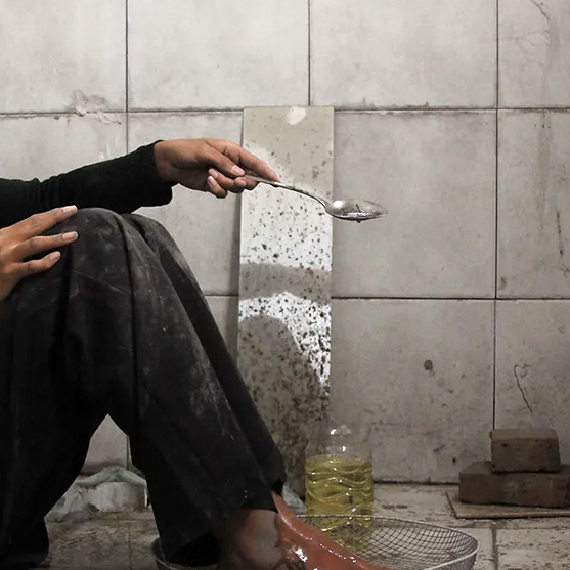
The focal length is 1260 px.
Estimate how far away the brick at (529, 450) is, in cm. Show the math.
Endpoints: (490, 450), (559, 450)
Real span ~ 15.1 cm
Apparent span = 559 - 490 = 69 px
Distance from the camera = focal length * real span / apparent span = 1260 * 15.1 / 69 = 275.7 cm
